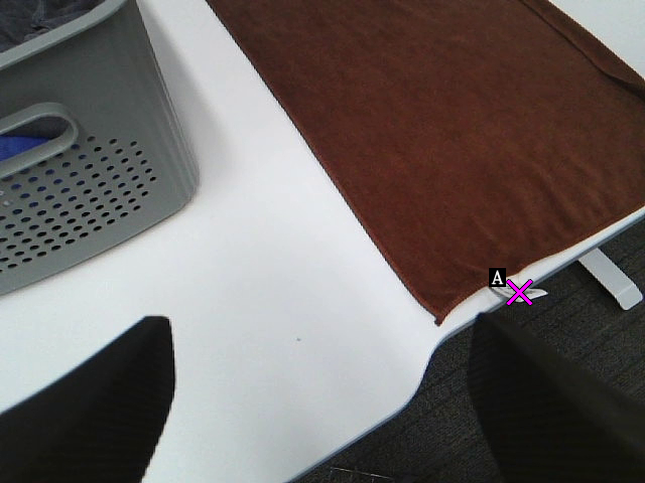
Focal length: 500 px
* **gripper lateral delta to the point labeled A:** Right 0.152m
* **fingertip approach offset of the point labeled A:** 0.227m
